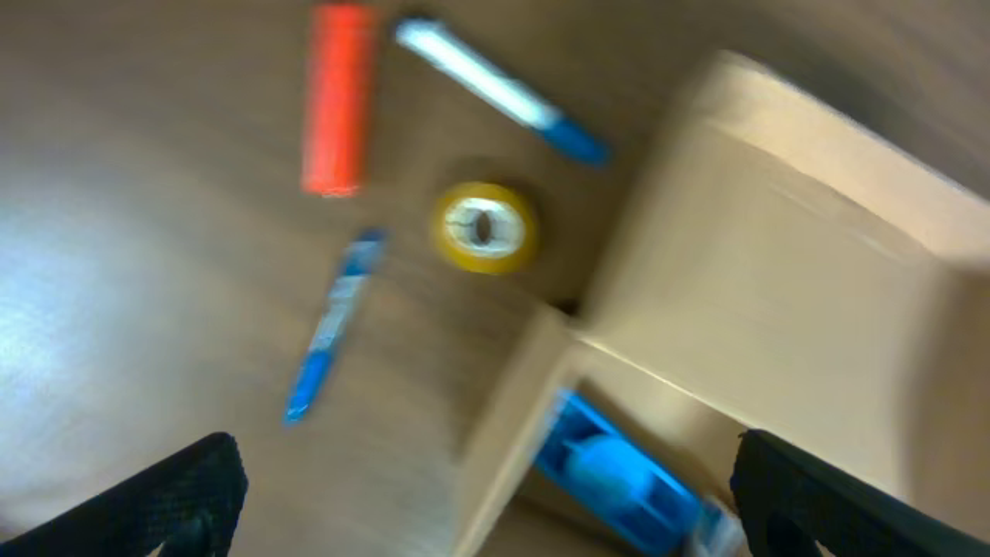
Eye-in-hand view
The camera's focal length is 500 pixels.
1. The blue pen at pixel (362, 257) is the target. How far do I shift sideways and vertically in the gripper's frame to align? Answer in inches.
left by 3.3 in, down by 2.2 in
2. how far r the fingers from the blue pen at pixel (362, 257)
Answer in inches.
about 9.7 in
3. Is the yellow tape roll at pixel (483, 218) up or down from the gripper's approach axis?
down
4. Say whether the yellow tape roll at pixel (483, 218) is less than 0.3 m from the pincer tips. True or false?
true
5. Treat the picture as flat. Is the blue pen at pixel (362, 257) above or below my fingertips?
above
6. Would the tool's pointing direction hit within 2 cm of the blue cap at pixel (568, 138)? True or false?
false
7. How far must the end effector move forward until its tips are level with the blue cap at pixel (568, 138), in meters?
about 0.245 m
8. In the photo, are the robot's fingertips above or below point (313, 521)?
above
